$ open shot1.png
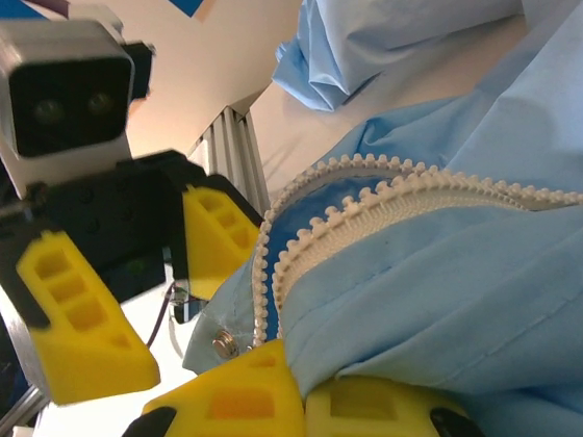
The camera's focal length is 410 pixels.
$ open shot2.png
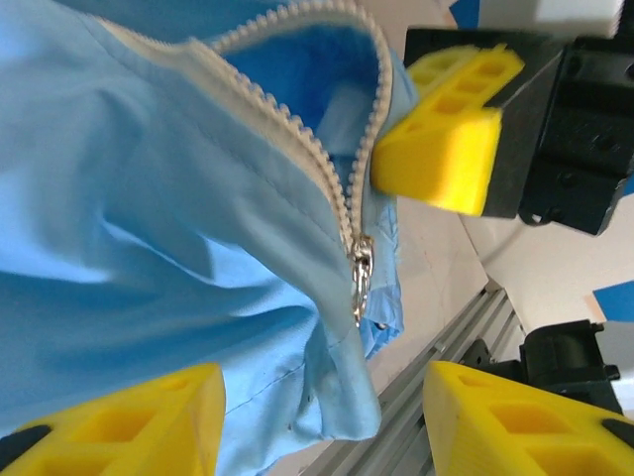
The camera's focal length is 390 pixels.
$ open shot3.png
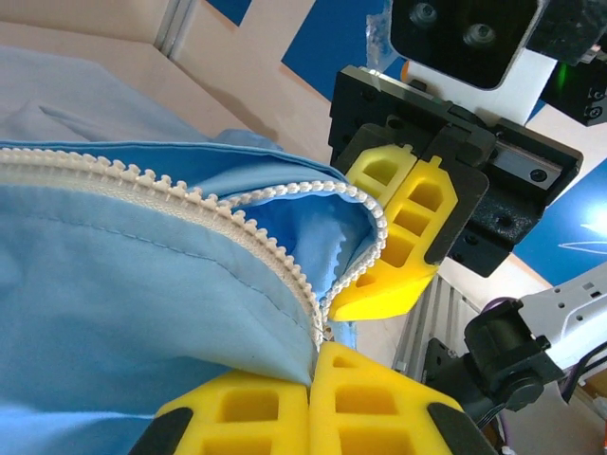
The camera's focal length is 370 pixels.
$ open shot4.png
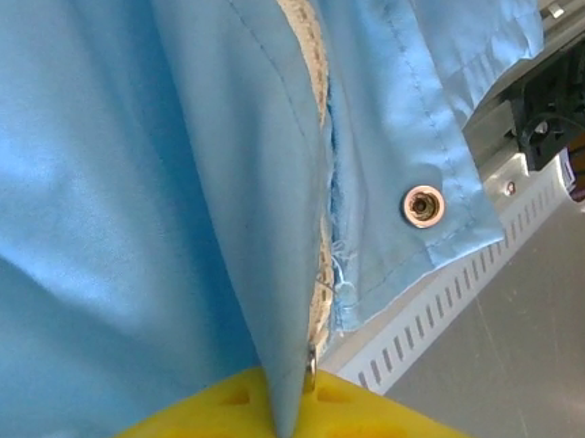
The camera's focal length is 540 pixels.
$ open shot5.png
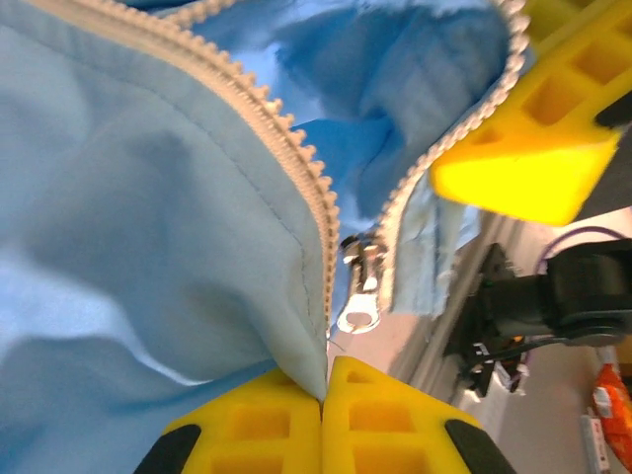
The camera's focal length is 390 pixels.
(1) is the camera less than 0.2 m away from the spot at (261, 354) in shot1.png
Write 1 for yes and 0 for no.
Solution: 1
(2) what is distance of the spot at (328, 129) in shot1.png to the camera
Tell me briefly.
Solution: Estimated at 0.431 m.
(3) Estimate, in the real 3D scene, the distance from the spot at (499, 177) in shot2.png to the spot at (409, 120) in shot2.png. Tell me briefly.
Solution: Best guess: 0.036 m.
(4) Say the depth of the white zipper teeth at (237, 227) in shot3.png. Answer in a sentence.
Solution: The depth is 0.076 m.
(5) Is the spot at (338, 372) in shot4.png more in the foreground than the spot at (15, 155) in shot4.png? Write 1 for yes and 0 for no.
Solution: 0
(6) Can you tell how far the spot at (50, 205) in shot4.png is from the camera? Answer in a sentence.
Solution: The spot at (50, 205) in shot4.png sits about 0.164 m away.
